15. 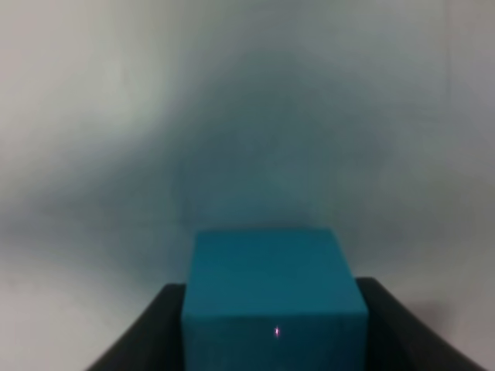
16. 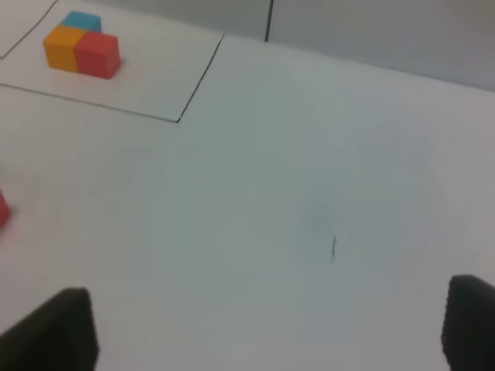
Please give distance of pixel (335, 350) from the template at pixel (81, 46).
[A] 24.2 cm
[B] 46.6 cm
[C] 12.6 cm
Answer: B
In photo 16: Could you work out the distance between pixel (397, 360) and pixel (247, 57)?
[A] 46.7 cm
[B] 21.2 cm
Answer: A
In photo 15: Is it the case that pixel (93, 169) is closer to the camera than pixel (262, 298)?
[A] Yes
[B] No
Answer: B
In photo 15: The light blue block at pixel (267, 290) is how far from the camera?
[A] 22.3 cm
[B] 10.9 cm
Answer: B
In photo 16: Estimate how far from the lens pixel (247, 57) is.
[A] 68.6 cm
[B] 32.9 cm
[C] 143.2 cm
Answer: A
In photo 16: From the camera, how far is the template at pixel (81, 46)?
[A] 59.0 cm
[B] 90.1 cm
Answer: A
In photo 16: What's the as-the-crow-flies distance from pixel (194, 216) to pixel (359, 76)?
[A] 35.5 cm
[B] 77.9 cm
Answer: A
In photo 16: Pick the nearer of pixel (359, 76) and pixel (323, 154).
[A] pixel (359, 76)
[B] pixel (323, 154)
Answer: B
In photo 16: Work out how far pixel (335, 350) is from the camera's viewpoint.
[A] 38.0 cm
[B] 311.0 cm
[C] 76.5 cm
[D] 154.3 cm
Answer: A
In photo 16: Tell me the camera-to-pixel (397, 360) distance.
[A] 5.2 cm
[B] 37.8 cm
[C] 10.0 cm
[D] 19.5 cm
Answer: B
